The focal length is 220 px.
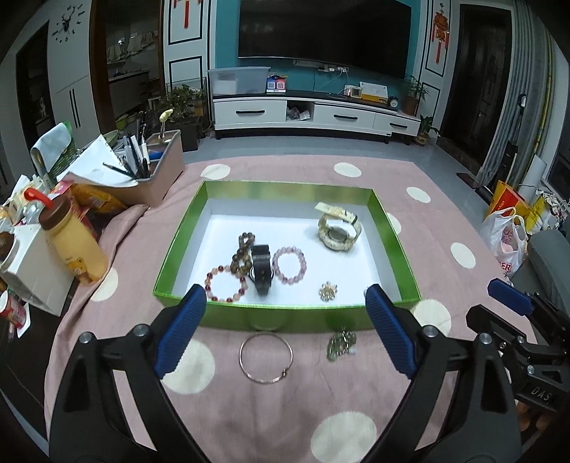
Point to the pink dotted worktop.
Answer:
(249, 420)

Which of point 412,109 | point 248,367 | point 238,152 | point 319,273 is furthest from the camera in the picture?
point 412,109

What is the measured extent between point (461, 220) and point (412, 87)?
86.27 inches

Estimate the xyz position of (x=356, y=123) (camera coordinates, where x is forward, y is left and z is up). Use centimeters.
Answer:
(178.2, -65.6, 94.4)

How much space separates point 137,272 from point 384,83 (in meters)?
2.502

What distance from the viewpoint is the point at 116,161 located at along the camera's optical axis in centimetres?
34.1

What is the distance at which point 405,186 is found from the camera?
19.62 inches

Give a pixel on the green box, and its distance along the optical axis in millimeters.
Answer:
(285, 317), 195 millimeters

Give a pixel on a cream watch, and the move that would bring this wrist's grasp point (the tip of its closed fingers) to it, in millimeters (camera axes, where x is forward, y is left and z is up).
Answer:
(338,228), offset (212, -86, 30)

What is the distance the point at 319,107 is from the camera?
165.6 centimetres

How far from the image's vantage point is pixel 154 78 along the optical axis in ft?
8.315

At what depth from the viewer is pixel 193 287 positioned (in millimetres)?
104

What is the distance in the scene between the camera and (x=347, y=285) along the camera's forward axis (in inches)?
11.19

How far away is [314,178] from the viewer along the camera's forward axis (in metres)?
0.486

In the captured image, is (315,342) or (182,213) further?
(182,213)

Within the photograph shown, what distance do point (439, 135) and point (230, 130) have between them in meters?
2.622

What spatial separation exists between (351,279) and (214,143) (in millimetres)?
1737

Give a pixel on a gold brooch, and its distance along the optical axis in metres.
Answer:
[328, 291], 0.267 metres

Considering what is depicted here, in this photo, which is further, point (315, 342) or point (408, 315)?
point (315, 342)

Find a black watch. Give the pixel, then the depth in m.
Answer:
[261,269], 0.231 m

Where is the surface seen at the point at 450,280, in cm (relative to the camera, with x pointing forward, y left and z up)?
(28.8, -28.3, -9.4)

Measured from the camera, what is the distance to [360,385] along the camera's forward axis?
0.185 m

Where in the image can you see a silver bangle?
(266,357)
